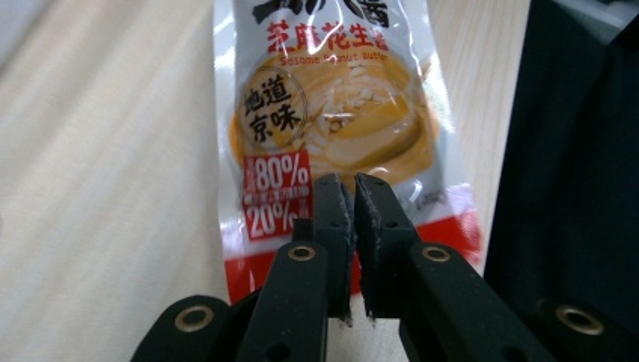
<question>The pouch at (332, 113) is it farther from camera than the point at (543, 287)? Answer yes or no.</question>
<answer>no</answer>
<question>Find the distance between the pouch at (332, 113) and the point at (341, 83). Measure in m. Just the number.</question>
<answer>0.021</answer>
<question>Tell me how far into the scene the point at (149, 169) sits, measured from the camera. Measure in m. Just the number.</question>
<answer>0.120</answer>
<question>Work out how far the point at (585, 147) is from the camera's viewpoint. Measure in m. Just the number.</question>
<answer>0.210</answer>
